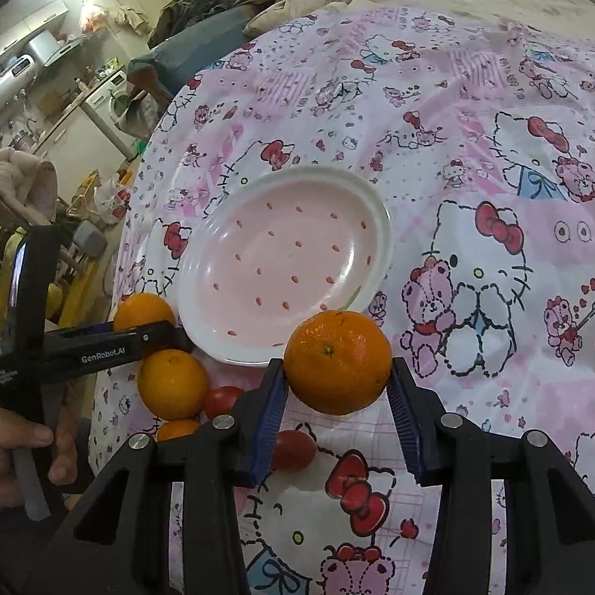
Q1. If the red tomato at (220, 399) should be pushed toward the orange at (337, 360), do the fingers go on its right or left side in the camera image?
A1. left

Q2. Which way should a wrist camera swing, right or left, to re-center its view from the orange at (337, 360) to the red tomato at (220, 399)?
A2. left

